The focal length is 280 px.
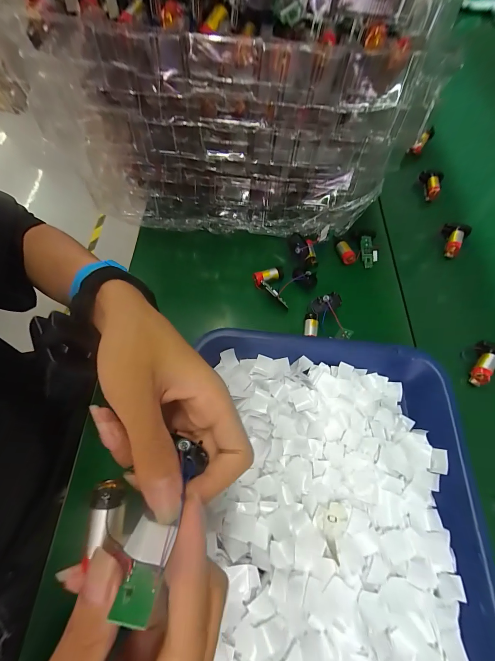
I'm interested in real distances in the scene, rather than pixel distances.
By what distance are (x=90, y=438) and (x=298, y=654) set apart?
0.874 ft

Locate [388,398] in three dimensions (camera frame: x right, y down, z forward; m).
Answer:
(0.143, 0.069, 0.280)

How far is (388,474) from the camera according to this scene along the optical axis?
0.795 ft

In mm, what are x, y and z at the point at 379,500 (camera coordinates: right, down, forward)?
(112, 145, 236)

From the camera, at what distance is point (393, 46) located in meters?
0.185

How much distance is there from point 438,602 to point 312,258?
330 mm

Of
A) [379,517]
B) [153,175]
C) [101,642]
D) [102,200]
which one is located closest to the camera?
[101,642]

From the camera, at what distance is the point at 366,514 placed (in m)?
0.229

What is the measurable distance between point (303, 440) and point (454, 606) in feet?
0.507

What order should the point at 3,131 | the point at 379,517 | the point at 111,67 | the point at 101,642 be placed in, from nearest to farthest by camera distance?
the point at 101,642 → the point at 111,67 → the point at 379,517 → the point at 3,131

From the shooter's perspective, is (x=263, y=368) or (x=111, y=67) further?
(x=263, y=368)

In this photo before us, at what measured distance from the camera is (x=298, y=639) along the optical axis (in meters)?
0.191

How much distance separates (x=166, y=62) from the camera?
0.592 feet

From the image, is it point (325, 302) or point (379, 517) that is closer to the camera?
point (379, 517)

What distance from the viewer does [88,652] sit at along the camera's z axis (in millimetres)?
102

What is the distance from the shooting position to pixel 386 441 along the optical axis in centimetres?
25.4

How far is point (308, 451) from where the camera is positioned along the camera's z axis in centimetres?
24.7

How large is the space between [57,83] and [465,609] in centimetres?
49.5

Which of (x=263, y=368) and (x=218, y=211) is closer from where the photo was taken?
(x=263, y=368)

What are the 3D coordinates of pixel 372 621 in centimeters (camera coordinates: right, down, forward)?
(9.0, 20.9, 20.0)

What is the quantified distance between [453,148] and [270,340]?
2.355ft

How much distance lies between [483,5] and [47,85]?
1163 millimetres

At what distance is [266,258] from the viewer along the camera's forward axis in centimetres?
40.0
